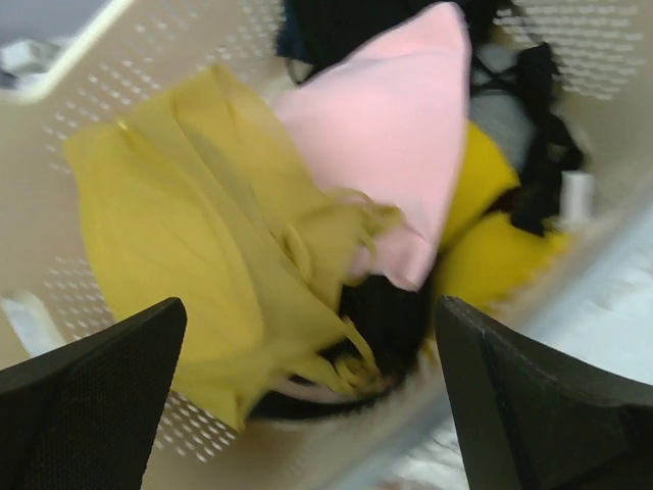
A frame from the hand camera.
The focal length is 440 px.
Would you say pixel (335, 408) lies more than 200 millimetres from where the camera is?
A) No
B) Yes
B) Yes
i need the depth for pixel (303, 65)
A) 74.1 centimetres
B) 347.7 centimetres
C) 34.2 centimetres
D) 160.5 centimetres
C) 34.2 centimetres
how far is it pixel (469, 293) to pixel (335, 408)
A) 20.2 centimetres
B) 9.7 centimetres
B) 9.7 centimetres
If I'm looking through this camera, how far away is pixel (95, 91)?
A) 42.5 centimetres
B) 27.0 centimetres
B) 27.0 centimetres
